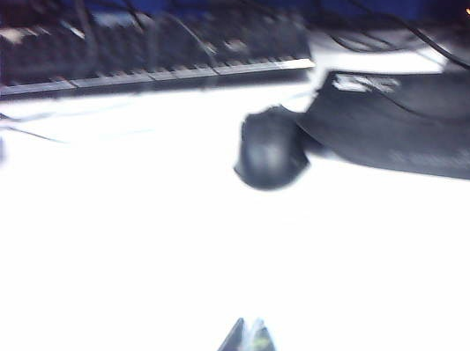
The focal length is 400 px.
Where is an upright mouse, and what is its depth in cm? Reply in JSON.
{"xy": [271, 146], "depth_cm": 33.6}
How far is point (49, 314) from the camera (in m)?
0.245
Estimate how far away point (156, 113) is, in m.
0.446
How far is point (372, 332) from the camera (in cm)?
22.8
